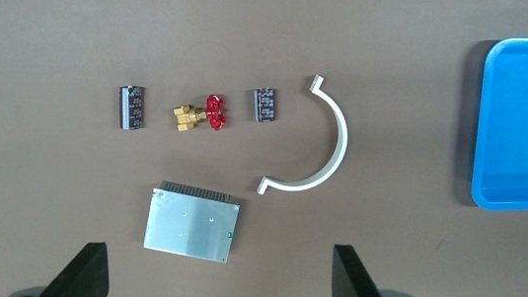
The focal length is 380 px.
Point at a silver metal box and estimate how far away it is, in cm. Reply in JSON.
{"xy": [191, 222], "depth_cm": 57.3}
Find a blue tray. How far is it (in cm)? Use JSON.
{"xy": [515, 145], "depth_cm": 59.9}
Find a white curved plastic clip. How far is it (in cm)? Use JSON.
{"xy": [325, 173], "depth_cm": 58.0}
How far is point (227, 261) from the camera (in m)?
0.626
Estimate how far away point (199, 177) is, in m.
0.600
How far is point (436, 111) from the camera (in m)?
0.588
